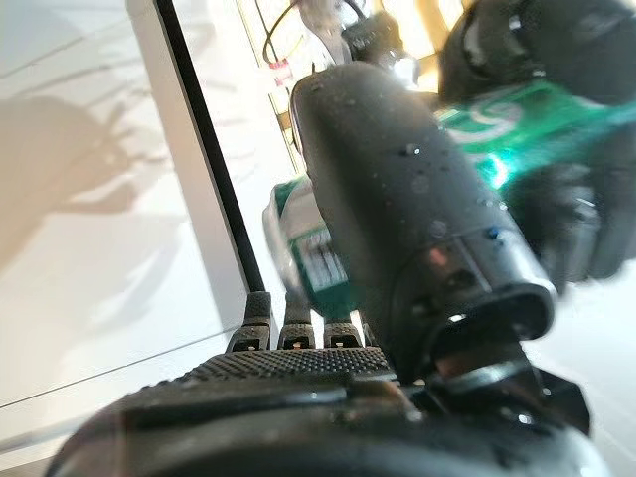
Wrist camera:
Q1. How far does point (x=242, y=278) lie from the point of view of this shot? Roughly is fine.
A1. About 35cm

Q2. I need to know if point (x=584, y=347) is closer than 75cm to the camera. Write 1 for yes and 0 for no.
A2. 1

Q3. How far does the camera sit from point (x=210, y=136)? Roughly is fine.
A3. About 37cm

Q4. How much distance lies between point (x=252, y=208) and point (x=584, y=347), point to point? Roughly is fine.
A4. About 38cm

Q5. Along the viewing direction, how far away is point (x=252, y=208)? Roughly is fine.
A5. About 34cm

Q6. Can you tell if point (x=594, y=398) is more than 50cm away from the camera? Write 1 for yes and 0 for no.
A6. 0

